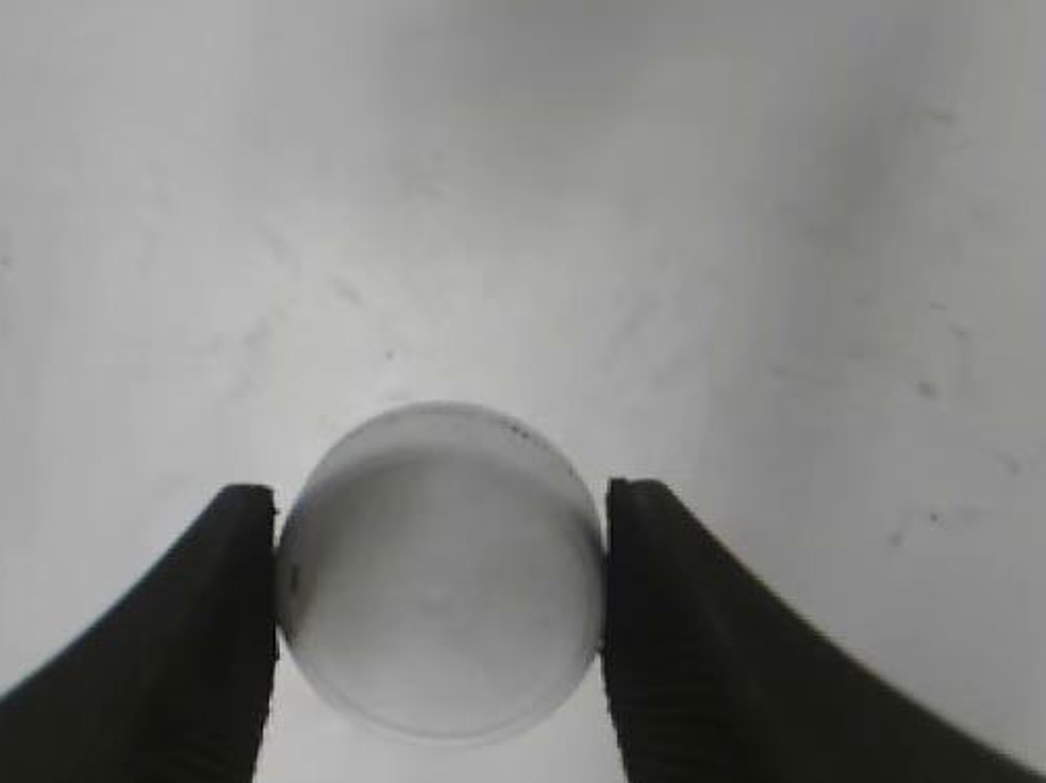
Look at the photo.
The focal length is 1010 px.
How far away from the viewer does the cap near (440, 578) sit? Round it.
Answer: 11 cm, roughly.
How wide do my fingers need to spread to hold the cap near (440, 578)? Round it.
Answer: Approximately 4 cm.
